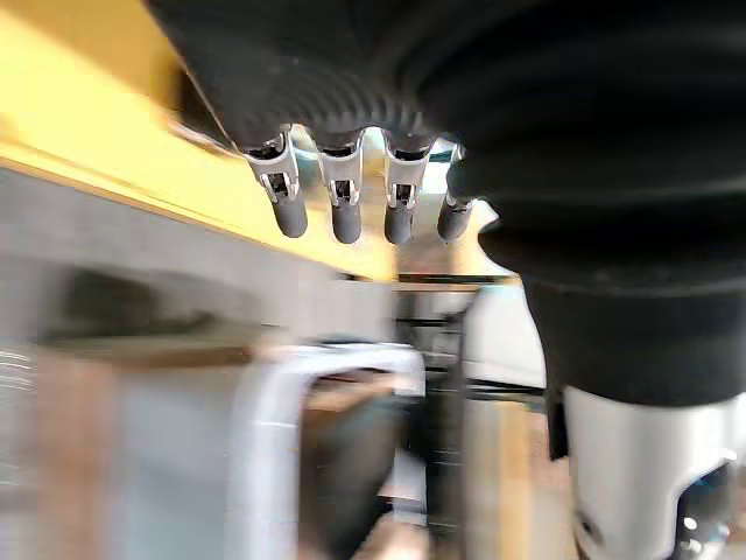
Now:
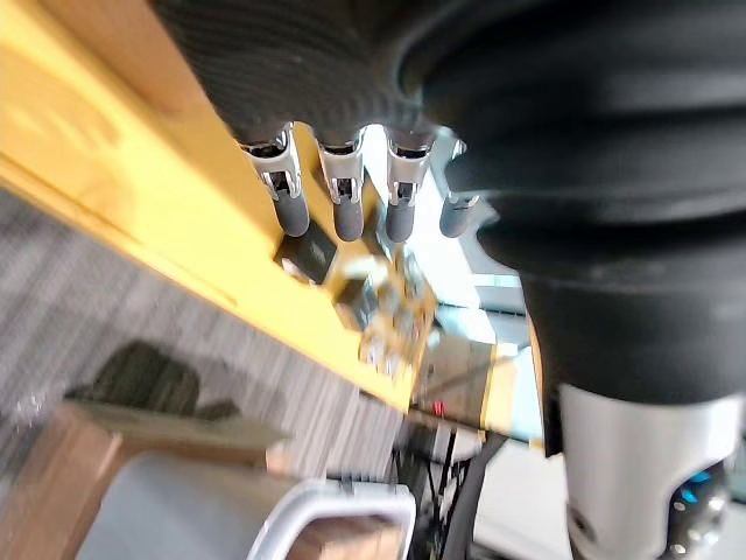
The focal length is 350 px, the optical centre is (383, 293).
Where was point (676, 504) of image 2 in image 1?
on the gripper
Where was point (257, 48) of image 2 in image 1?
on the gripper
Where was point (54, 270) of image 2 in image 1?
out of view
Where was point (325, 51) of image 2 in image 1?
on the gripper
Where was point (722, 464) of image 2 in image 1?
on the gripper
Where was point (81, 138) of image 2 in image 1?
out of view
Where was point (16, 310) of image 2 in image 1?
out of view
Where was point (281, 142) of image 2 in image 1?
on the gripper
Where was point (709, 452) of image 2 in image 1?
on the gripper
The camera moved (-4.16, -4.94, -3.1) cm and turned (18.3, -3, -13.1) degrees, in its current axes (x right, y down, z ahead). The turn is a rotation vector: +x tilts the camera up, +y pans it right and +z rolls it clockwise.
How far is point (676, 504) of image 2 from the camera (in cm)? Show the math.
Match in image 1: it moves with the camera, so can't triangulate
Depth by eye ≈ 5.9 cm
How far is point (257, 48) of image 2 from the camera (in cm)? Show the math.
Match in image 1: it moves with the camera, so can't triangulate
Depth by eye ≈ 6.5 cm
